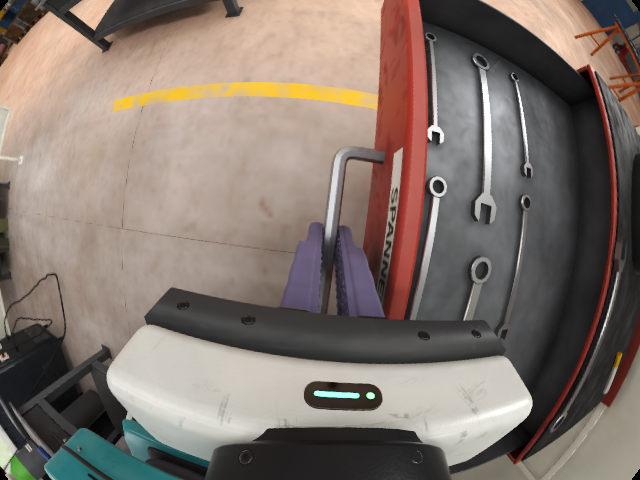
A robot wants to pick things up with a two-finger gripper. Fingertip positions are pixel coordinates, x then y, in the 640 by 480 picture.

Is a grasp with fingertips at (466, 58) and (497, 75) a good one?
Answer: No

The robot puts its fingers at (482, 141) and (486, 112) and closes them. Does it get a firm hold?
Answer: No

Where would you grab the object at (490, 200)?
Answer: [[470, 116], [497, 136]]

